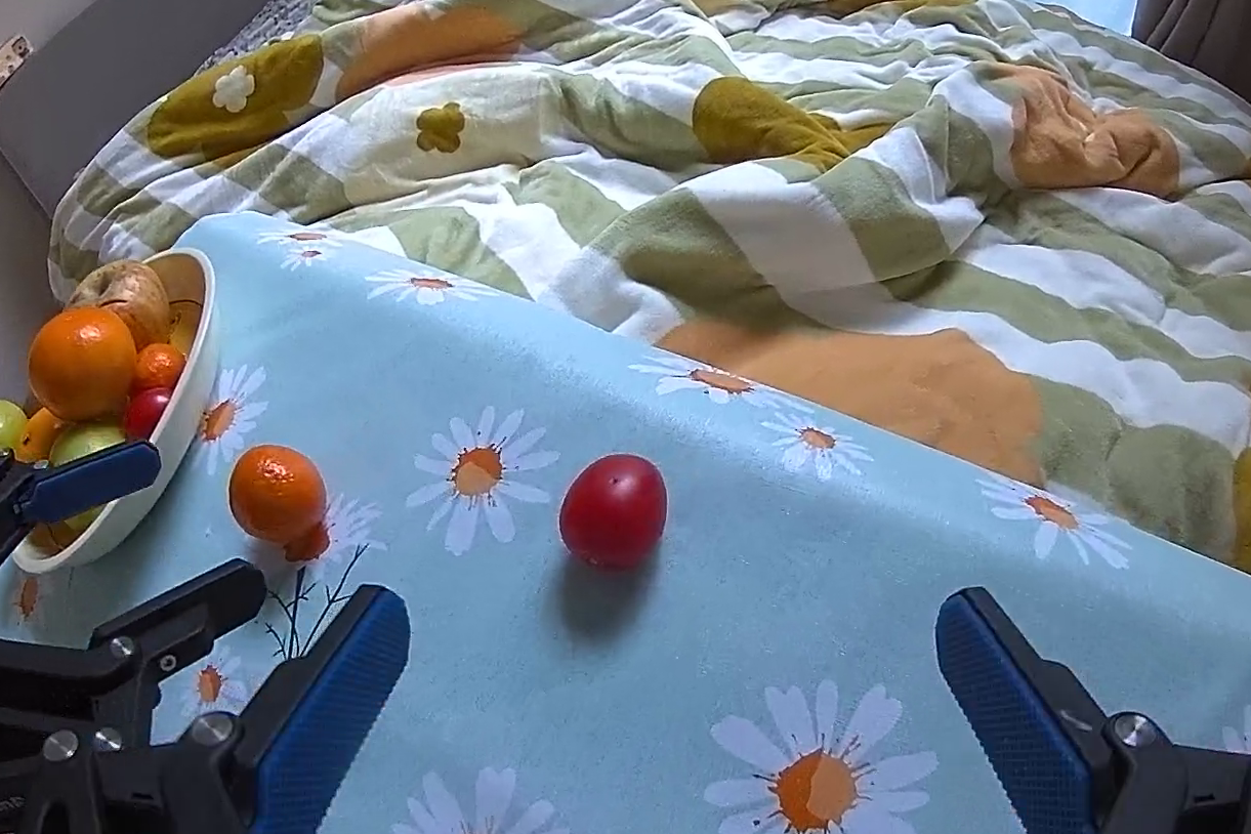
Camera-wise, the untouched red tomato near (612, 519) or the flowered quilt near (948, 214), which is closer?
The untouched red tomato
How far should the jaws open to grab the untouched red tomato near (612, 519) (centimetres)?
Around 3.0 cm
